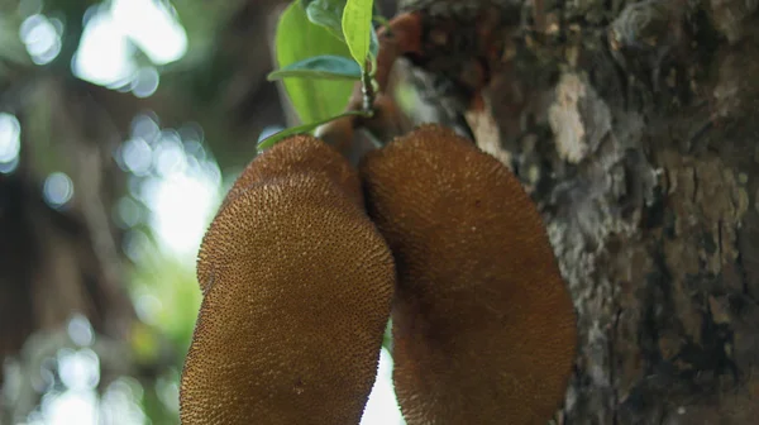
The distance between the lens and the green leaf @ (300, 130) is 129.2 centimeters.
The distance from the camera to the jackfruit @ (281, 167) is 119.9 centimeters.
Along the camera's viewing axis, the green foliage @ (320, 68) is 124.5 centimeters out.
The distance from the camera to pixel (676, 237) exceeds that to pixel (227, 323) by 22.1 centimeters.
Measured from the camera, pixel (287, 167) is 119.6 centimeters away.
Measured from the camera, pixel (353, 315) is 108.4 centimeters away.
